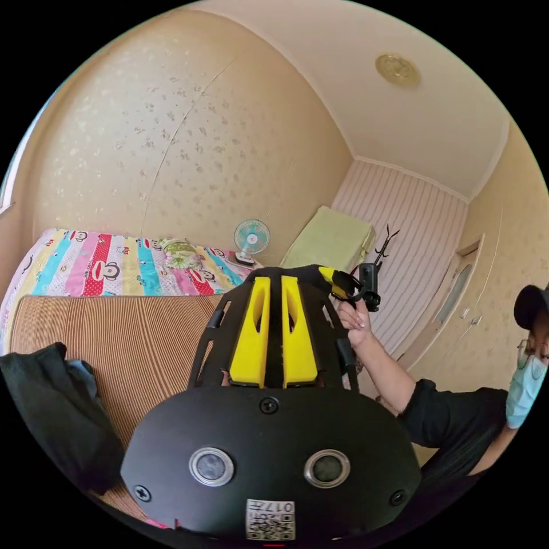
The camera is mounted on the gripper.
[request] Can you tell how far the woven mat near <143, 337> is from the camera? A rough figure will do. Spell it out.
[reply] Forty-three centimetres
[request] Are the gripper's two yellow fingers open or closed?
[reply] Slightly open
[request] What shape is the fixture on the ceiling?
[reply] The fixture on the ceiling is round.
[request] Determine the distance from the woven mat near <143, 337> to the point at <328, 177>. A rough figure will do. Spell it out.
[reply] Two hundred sixty centimetres
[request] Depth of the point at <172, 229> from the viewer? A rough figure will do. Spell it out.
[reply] One hundred thirteen centimetres
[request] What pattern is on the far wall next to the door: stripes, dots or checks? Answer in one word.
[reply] Stripes
